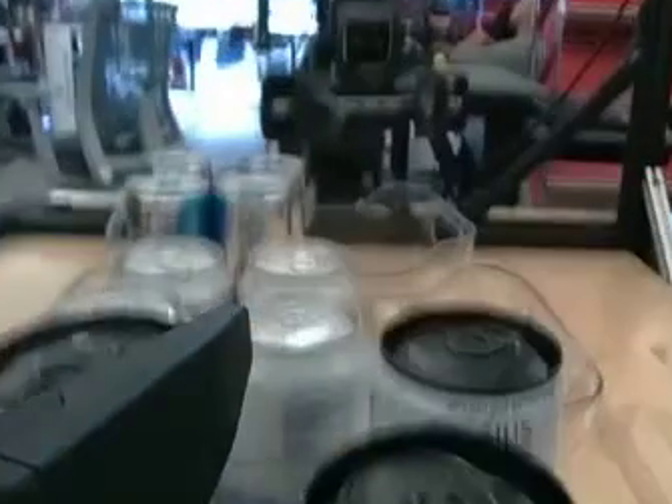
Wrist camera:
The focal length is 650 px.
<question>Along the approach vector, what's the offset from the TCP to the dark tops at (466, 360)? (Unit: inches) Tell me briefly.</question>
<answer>Something like 2.6 inches.</answer>
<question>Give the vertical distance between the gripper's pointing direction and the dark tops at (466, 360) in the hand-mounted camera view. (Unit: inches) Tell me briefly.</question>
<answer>1.8 inches down.</answer>
